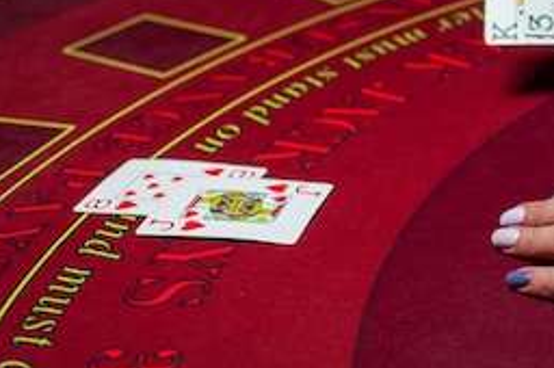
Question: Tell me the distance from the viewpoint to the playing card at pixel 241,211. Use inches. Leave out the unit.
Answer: 35

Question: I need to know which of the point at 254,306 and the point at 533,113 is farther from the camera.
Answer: point at 533,113

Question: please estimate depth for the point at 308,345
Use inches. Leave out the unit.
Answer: 32

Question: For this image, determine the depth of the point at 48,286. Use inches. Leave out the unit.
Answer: 34

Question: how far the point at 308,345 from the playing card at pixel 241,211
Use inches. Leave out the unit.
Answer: 4

